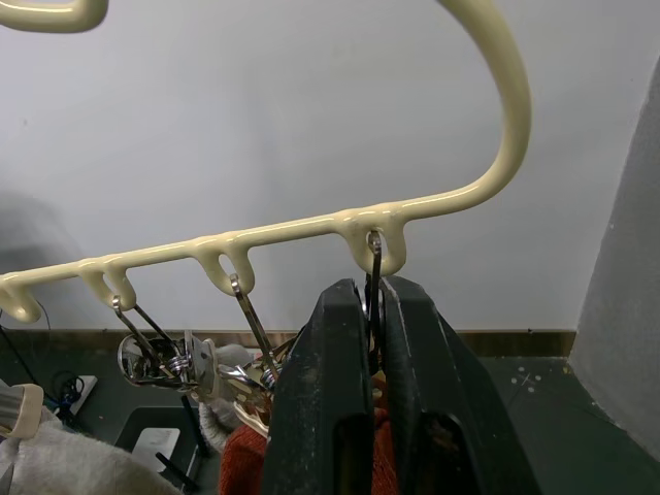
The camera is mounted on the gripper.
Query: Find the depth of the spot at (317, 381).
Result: Estimated at 6.5 cm.
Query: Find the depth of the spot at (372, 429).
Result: Estimated at 6.2 cm.
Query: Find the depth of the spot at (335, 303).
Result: Estimated at 8.2 cm.
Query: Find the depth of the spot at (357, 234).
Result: Estimated at 11.0 cm.
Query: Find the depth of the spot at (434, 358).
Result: Estimated at 6.8 cm.
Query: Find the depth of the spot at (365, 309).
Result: Estimated at 9.5 cm.
